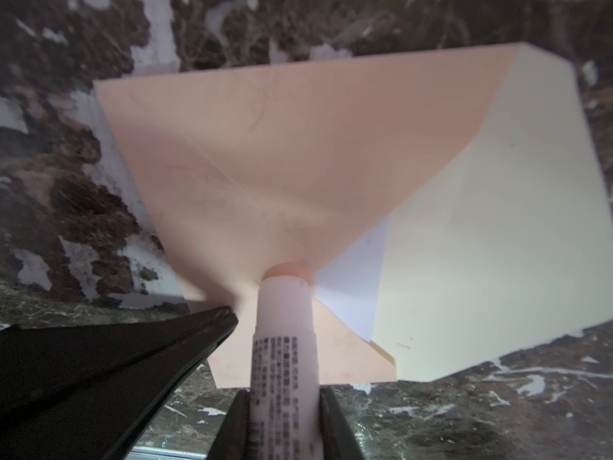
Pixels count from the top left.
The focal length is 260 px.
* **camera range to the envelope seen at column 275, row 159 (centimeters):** 8.4
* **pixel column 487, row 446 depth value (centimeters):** 23.0
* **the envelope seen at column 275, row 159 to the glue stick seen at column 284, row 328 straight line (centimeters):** 5.5
